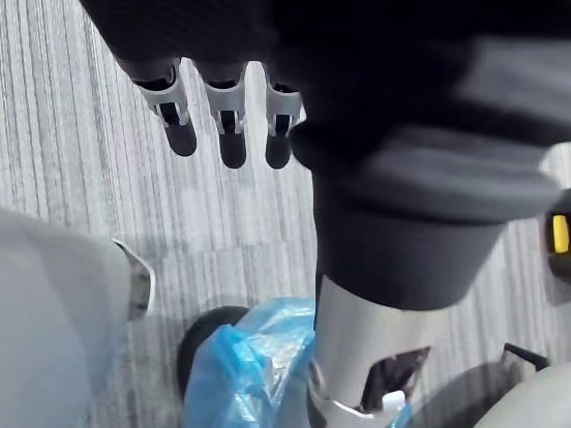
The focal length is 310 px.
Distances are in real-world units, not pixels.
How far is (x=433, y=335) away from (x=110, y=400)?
51.7cm

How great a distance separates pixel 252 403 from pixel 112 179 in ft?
1.255

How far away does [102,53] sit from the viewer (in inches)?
18.32

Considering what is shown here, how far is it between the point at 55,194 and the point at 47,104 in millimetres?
125

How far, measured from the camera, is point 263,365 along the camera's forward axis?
0.234 metres

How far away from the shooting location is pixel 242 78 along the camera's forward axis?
128mm

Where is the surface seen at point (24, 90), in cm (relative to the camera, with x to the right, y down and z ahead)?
(-35.2, -16.7, 42.2)

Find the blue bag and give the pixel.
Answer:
(235, 383)

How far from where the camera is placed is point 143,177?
0.479m

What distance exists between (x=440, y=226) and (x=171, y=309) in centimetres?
49.6

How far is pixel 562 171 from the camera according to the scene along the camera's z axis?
1.059 meters

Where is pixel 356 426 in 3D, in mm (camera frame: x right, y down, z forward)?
(21, 64, 94)

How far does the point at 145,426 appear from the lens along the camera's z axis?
1.514ft

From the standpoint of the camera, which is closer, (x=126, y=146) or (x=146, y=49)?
(x=146, y=49)

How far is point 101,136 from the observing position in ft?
1.506

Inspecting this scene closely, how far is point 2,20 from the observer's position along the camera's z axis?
0.416 metres

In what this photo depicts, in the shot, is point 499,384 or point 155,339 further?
point 499,384
